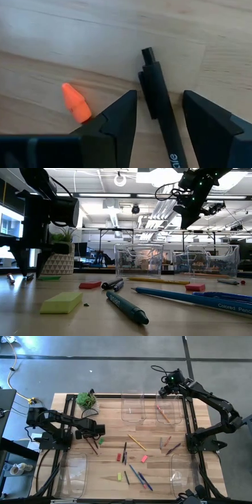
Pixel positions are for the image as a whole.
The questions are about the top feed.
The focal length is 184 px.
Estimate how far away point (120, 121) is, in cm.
6.8
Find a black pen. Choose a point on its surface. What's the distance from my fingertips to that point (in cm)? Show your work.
Where the fingertips would meet: at (163, 99), depth ≈ 11.0 cm
Black pen: at (157, 100), depth ≈ 10.5 cm
Ahead = object depth − fingertip depth = 10.5 − 11.0 = -0.5 cm
Right of the fingertips ≈ -0.4 cm
Down from the fingertips ≈ 0.0 cm
Distance = √(ahead² + right² + down²) = √((-0.5)² + (-0.4)² + 0.0²) = 0.6 cm
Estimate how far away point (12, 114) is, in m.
0.118
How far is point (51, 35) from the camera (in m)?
0.107
